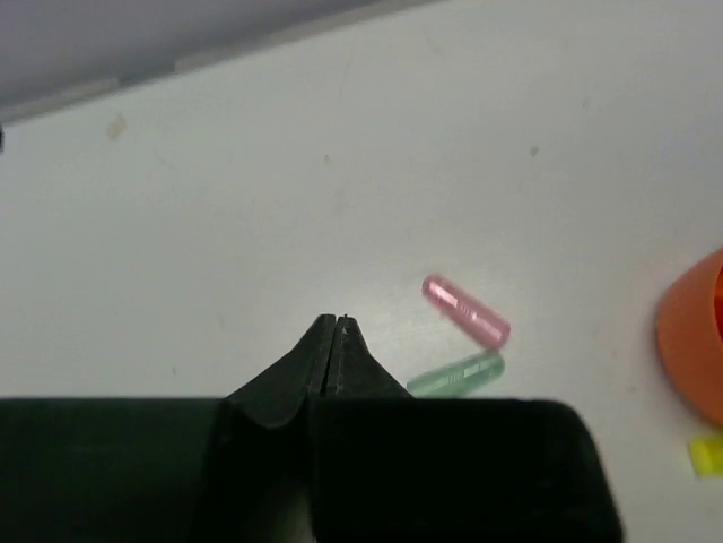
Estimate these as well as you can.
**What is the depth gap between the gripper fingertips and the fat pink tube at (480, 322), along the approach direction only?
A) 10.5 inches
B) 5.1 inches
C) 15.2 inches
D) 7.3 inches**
B) 5.1 inches

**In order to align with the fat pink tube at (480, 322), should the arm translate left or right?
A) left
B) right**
B) right

